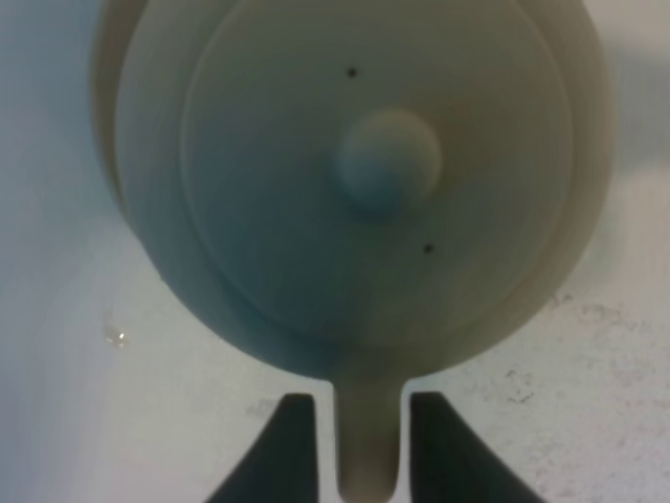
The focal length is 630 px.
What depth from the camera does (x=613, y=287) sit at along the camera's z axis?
0.590 ft

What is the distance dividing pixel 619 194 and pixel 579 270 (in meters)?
0.023

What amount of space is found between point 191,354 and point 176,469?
0.037 meters

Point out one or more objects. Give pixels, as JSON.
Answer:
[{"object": "flat disc coaster", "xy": [272, 231]}, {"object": "brown teapot", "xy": [366, 178]}]

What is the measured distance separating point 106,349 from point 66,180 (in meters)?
0.047

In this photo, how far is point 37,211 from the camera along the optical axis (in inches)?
6.37

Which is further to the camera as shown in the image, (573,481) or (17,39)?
(573,481)

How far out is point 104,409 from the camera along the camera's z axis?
0.179m

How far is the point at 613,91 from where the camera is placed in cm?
16.3

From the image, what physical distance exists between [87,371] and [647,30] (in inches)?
6.72

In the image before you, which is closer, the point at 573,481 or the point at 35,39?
the point at 35,39

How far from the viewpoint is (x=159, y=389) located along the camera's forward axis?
0.585 feet

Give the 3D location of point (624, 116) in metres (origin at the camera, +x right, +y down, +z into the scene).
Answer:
(0.075, -0.034, 0.166)

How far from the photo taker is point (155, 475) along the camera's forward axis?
0.186m

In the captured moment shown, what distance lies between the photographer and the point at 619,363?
7.35 inches

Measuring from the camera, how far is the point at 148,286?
17.0 cm

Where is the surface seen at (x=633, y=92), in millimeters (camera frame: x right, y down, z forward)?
(77, -40, 165)
